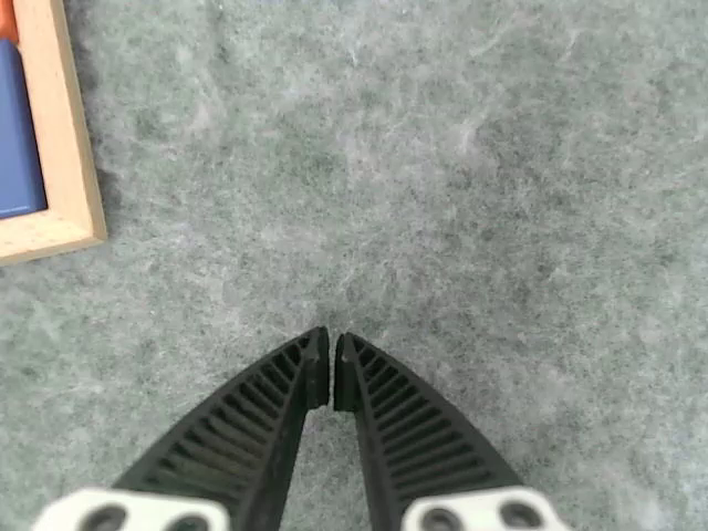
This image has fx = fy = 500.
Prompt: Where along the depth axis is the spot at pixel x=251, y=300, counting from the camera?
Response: Approximately 14.3 cm.

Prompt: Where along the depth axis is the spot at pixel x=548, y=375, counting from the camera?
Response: Approximately 14.6 cm.

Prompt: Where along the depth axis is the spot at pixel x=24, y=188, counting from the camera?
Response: Approximately 13.2 cm.

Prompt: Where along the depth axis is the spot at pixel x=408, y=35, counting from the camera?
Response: Approximately 15.6 cm.

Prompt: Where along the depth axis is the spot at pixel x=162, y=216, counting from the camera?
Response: Approximately 14.4 cm.

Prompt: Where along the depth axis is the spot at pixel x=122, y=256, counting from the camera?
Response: Approximately 14.1 cm.

